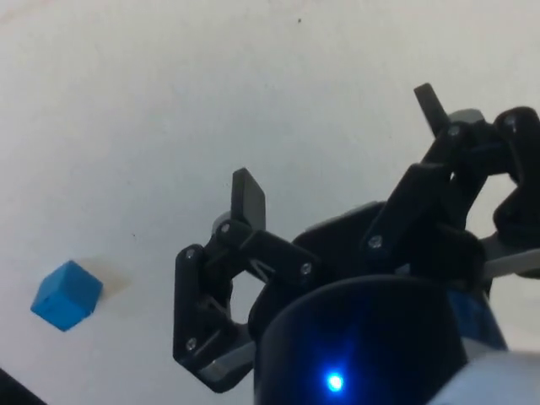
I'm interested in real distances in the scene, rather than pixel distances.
**Now find how far pixel [72, 323] is from pixel [200, 78].**
317 millimeters

**Tell me the distance from the viewpoint to pixel [72, 323].**
589 millimeters

**Please report the distance between the lens and pixel [58, 21].**
450 millimeters

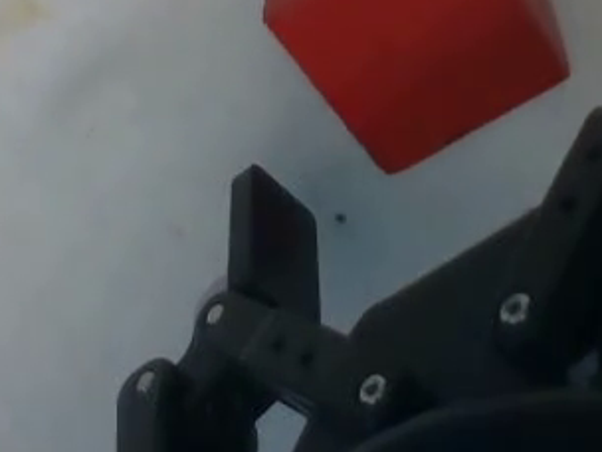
**Now find how far pixel [62, 26] is from pixel [96, 42].**
9 millimeters

**Tell me the distance from the viewpoint to pixel [381, 108].**
268 millimeters

**Please report the distance between the lens and pixel [96, 42].**
316 millimeters

